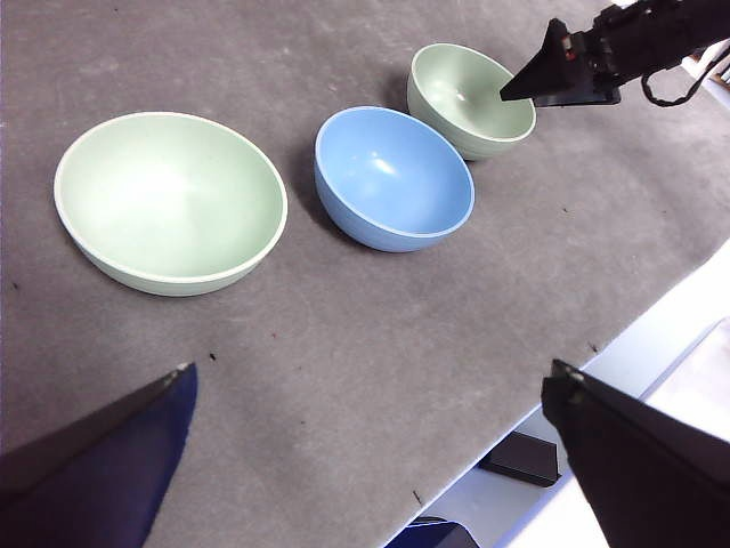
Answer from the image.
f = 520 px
gap fingertips the blue bowl at column 394, row 183 (centimeters) = 36.0
gripper lateral delta to the pale green bowl at column 171, row 200 (centimeters) = left by 14.9
the pale green bowl at column 171, row 200 depth along approach from the gripper tips (centimeters) = 26.3
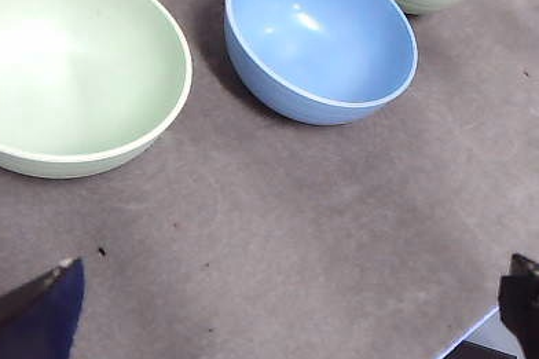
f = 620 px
gap fingertips the pale green bowl at column 52, row 65 (centimeters) = 30.3
gripper lateral delta to the blue bowl at column 321, row 41 (centimeters) = right by 1.9
the blue bowl at column 321, row 41 depth along approach from the gripper tips (centimeters) = 36.0
